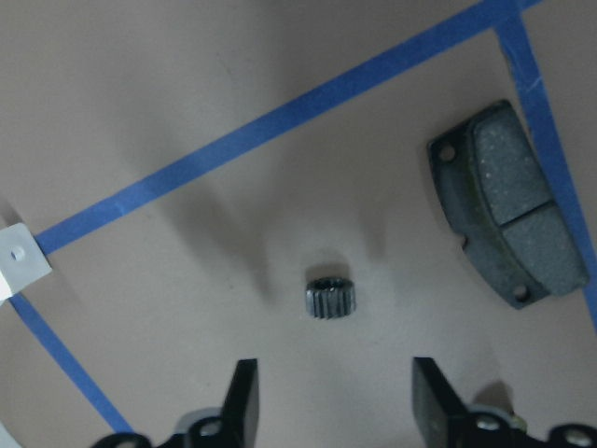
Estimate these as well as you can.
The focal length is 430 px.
Point 483,418 is how far from the camera? Answer: 11.0 centimetres.
Give me the depth of point 236,259. Answer: 19.4 centimetres.
Which lies at a shorter distance from the camera: point 346,76 or point 292,330? Answer: Point 346,76.
Give the 3D distance separating point 568,311 and point 292,330. Answer: 12.8 centimetres.
Point 202,195 is how far from the camera? Answer: 18.4 centimetres.
How far off is point 568,311 from whoever took this picture? Answer: 20.0 centimetres.
What is the direct line distance between point 483,418 and point 346,76? Answer: 12.5 centimetres.
